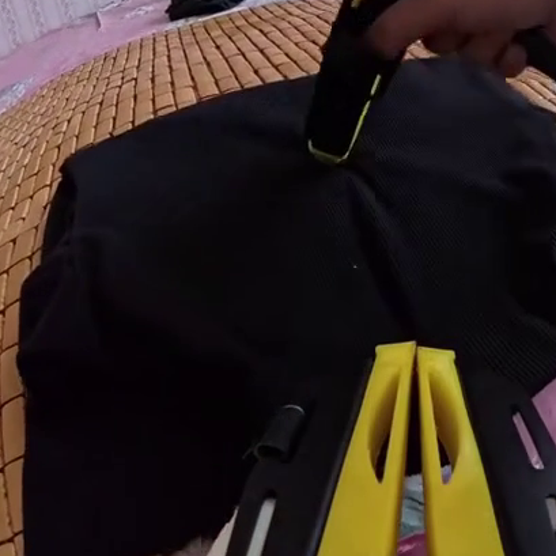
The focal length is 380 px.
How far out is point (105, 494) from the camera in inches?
6.15

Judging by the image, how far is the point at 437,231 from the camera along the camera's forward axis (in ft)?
0.650

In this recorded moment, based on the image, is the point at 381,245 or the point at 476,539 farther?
the point at 381,245

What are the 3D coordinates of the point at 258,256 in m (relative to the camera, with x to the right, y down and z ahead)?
(-0.010, -0.011, 0.205)

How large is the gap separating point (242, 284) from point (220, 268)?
0.017 metres

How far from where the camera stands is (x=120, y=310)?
7.24 inches

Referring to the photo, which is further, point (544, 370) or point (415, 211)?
point (415, 211)

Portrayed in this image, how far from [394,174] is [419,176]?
16 millimetres

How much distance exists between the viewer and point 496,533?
5.1cm

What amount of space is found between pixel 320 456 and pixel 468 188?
198 millimetres

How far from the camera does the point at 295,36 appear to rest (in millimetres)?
521

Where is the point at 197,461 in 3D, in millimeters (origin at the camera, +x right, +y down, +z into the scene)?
(-38, 75, 155)

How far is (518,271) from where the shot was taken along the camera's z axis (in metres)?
0.167

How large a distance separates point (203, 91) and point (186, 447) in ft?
1.286

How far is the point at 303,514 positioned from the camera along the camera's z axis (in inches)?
2.59

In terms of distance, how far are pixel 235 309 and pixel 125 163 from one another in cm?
17.3

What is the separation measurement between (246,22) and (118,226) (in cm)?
56.9

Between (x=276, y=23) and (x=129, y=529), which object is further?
(x=276, y=23)

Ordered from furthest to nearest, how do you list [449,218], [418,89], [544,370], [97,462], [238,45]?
1. [238,45]
2. [418,89]
3. [449,218]
4. [97,462]
5. [544,370]

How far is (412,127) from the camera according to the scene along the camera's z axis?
257 millimetres

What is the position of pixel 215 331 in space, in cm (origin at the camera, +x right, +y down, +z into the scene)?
(-2.9, 2.3, 17.6)

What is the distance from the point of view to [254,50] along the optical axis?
498mm

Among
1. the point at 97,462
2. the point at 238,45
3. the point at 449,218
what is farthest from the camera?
the point at 238,45
